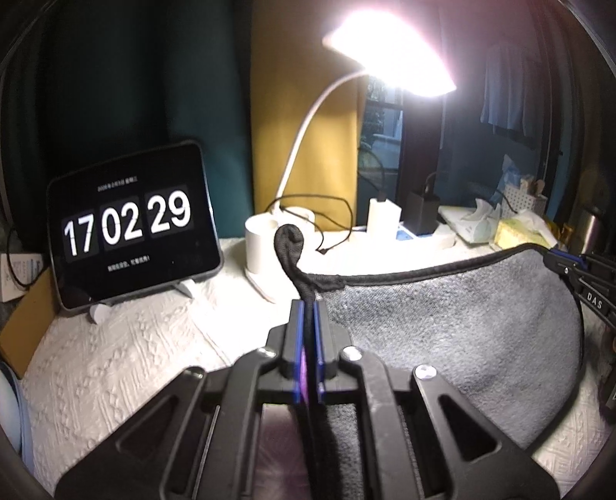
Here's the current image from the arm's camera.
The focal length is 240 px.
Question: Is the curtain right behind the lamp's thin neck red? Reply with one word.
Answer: Yellow

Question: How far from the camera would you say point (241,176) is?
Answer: 0.32 m

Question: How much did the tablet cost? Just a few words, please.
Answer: Can't tell from the photo.

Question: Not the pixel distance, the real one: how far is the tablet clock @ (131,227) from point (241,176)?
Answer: 0.17 m

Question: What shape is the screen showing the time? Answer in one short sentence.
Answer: It is a rectangle with rounded corners.

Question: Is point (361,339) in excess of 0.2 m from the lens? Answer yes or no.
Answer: no

